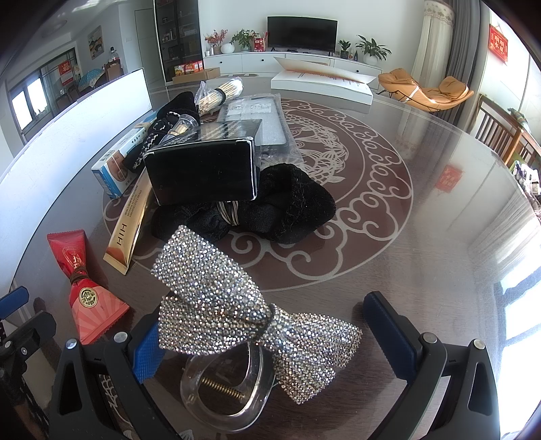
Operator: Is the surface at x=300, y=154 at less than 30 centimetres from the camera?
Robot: Yes
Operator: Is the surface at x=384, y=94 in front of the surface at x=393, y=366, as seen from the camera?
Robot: No
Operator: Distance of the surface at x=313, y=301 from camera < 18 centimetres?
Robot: Yes
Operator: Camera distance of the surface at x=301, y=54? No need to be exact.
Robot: About 185 centimetres
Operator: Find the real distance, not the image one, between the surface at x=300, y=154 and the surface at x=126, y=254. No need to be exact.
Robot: About 17 centimetres
